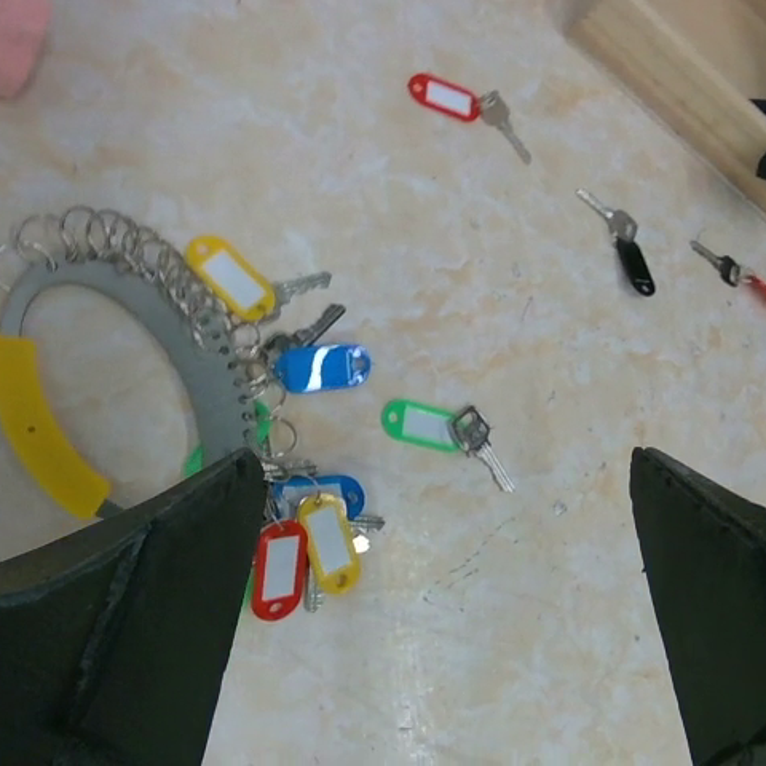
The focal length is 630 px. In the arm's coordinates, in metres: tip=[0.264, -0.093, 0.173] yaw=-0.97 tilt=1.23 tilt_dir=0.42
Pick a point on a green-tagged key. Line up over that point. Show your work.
Green-tagged key: pixel (415, 423)
Going straight down, the gripper lands at: (301, 521)
Gap right in the picture ≈ 0.060 m
Gap up in the picture ≈ 0.055 m
Picture right, in the arm's axes = (cos(yaw), sin(yaw)) = (cos(-0.97), sin(-0.97)) = (0.565, -0.825)
Picture up, in the arm's axes = (-sin(yaw), cos(yaw)) = (0.825, 0.565)
Move = gap right × picture right + gap up × picture up = 0.060 × (0.565, -0.825) + 0.055 × (0.825, 0.565) = (0.079, -0.018) m
Goal = tip + move = (0.264, -0.093) + (0.079, -0.018) = (0.343, -0.111) m
Length of the move = √(0.079² + (-0.018)²) = 0.081 m
Lined up already (within 0.02 m)? 0.081 ≥ 0.02, so no
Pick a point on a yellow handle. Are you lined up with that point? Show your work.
Yellow handle: pixel (32, 431)
Going straight down, the gripper lands at: (301, 521)
Gap right in the picture ≈ -0.108 m
Gap up in the picture ≈ 0.029 m
Picture right, in the arm's axes = (cos(yaw), sin(yaw)) = (cos(-0.97), sin(-0.97)) = (0.565, -0.825)
Picture up, in the arm's axes = (-sin(yaw), cos(yaw)) = (0.825, 0.565)
Move = gap right × picture right + gap up × picture up = -0.108 × (0.565, -0.825) + 0.029 × (0.825, 0.565) = (-0.037, 0.105) m
Goal = tip + move = (0.264, -0.093) + (-0.037, 0.105) = (0.227, 0.012) m
Length of the move = √((-0.037)² + 0.105²) = 0.111 m
Lined up (within 0.02 m)? 0.111 ≥ 0.02, so no
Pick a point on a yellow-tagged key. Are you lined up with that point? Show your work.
Yellow-tagged key: pixel (334, 559)
Going straight down, the gripper lands at: (301, 521)
Gap right in the picture ≈ 0.019 m
Gap up in the picture ≈ -0.015 m
Picture right, in the arm's axes = (cos(yaw), sin(yaw)) = (cos(-0.97), sin(-0.97)) = (0.565, -0.825)
Picture up, in the arm's axes = (-sin(yaw), cos(yaw)) = (0.825, 0.565)
Move = gap right × picture right + gap up × picture up = 0.019 × (0.565, -0.825) + (-0.015) × (0.825, 0.565) = (-0.002, -0.024) m
Goal = tip + move = (0.264, -0.093) + (-0.002, -0.024) = (0.262, -0.117) m
Length of the move = √((-0.002)² + (-0.024)²) = 0.024 m
Lined up (within 0.02 m)? 0.024 ≥ 0.02, so no
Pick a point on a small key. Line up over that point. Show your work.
Small key: pixel (493, 107)
Going straight down, the gripper lands at: (301, 521)
Gap right in the picture ≈ 0.107 m
Gap up in the picture ≈ 0.272 m
Picture right, in the arm's axes = (cos(yaw), sin(yaw)) = (cos(-0.97), sin(-0.97)) = (0.565, -0.825)
Picture up, in the arm's axes = (-sin(yaw), cos(yaw)) = (0.825, 0.565)
Move = gap right × picture right + gap up × picture up = 0.107 × (0.565, -0.825) + 0.272 × (0.825, 0.565) = (0.285, 0.065) m
Goal = tip + move = (0.264, -0.093) + (0.285, 0.065) = (0.549, -0.028) m
Length of the move = √(0.285² + 0.065²) = 0.292 m
Lined up already (within 0.02 m)? 0.292 ≥ 0.02, so no
